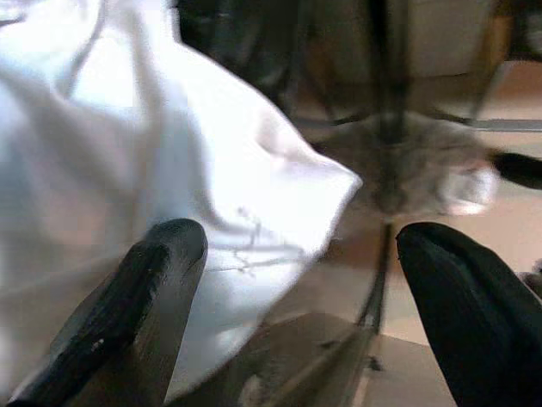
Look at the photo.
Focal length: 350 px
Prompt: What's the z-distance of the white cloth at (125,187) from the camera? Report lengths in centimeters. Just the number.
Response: 9.8

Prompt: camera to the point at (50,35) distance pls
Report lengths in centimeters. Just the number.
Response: 9.6

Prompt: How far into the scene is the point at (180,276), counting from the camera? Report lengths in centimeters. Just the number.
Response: 8.0

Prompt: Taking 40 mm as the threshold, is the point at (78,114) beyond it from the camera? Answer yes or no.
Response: Yes.

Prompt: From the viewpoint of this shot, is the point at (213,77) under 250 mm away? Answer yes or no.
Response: Yes.

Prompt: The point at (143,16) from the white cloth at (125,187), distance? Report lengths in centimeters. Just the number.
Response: 5.1

